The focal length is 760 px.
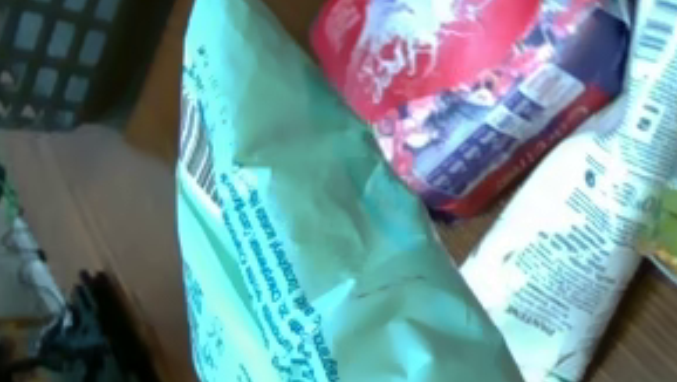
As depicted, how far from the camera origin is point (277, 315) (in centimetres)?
8.7

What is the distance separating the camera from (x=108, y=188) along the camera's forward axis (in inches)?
26.10

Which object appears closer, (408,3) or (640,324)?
(640,324)

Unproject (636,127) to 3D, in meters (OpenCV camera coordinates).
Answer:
(0.105, -0.022, 0.259)

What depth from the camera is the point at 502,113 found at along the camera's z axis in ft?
0.98

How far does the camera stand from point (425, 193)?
32.7 centimetres

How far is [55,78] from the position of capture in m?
0.60

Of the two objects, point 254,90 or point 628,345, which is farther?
point 628,345

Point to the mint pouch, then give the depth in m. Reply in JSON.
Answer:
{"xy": [329, 378], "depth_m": 0.079}

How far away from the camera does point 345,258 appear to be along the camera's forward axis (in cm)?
8.5

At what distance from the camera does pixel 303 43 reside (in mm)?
489

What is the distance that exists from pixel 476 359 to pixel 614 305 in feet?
0.75

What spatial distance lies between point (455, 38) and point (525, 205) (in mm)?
74

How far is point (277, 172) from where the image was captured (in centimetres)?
9.2

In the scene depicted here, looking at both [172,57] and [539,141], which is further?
[172,57]

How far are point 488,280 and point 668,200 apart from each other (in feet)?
0.26

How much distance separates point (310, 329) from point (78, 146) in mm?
678

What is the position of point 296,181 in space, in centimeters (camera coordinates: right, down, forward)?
(-0.5, -0.1, 9.1)
